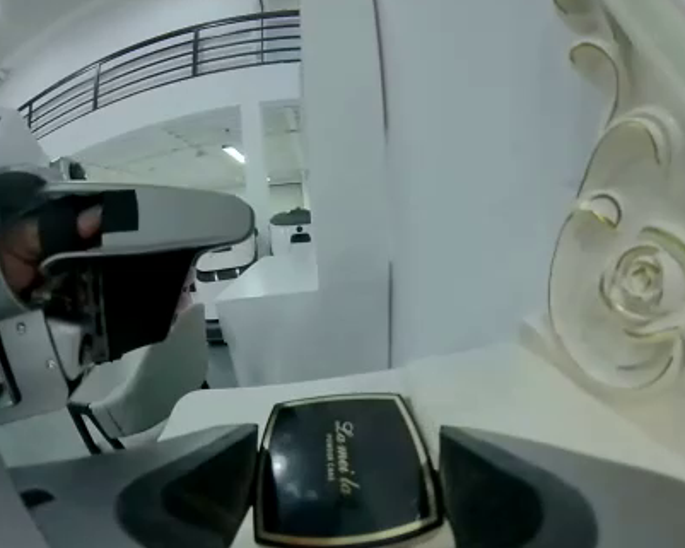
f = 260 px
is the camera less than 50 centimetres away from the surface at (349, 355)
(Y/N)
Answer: N.
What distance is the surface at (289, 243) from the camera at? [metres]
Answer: 2.026 metres.
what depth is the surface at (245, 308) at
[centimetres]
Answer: 77.3 centimetres.
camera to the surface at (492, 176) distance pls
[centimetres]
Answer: 30.9 centimetres.
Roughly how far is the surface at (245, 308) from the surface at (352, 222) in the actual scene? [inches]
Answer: 16.8 inches.
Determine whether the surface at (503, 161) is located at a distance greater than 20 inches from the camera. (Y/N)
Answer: N.
